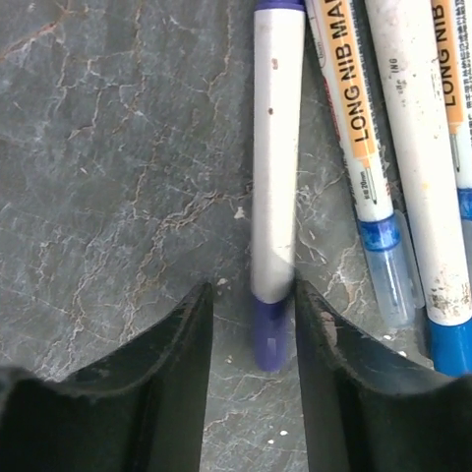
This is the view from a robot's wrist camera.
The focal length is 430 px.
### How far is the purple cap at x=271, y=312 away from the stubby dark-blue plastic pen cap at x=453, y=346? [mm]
64 millimeters

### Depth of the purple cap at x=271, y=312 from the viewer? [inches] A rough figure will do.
6 inches

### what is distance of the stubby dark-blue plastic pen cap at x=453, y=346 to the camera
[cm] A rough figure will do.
15 centimeters

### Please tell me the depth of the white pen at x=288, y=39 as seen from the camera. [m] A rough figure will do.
0.11 meters

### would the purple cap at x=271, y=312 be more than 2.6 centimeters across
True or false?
false

